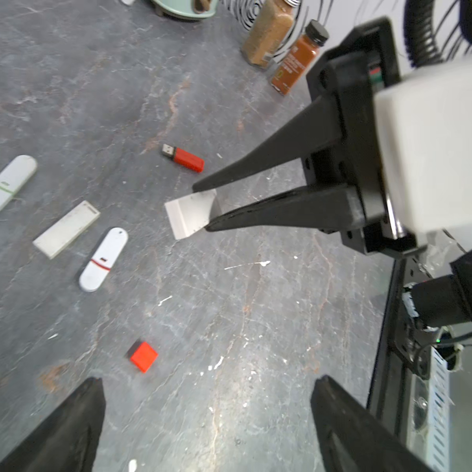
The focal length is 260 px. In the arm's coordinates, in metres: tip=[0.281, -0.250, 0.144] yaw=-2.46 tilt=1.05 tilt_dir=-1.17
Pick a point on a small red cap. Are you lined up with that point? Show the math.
Small red cap: at (143, 356)
Where the gripper would land if it went straight down: (128, 394)
Error right in the picture ≈ 0.007 m
Error up in the picture ≈ 0.025 m
Picture right, in the arm's axes = (cos(yaw), sin(yaw)) = (cos(-2.46), sin(-2.46)) = (-0.777, -0.630)
Picture up, in the arm's axes = (-sin(yaw), cos(yaw)) = (0.630, -0.777)
Move = error right × picture right + error up × picture up = 0.007 × (-0.777, -0.630) + 0.025 × (0.630, -0.777) = (0.010, -0.024) m
Goal = tip + move = (0.281, -0.250) + (0.010, -0.024) = (0.291, -0.274) m
Length of the move = √(0.010² + (-0.024)²) = 0.026 m
Lined up (within 0.02 m)? 0.026 ≥ 0.02, so no
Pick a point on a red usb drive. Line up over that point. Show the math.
Red usb drive: at (183, 158)
Where the gripper would land if it went straight down: (128, 394)
Error right in the picture ≈ 0.028 m
Error up in the picture ≈ 0.233 m
Picture right, in the arm's axes = (cos(yaw), sin(yaw)) = (cos(-2.46), sin(-2.46)) = (-0.777, -0.630)
Picture up, in the arm's axes = (-sin(yaw), cos(yaw)) = (0.630, -0.777)
Move = error right × picture right + error up × picture up = 0.028 × (-0.777, -0.630) + 0.233 × (0.630, -0.777) = (0.125, -0.199) m
Goal = tip + move = (0.281, -0.250) + (0.125, -0.199) = (0.406, -0.449) m
Length of the move = √(0.125² + (-0.199)²) = 0.235 m
Lined up already (within 0.02 m)? 0.235 ≥ 0.02, so no
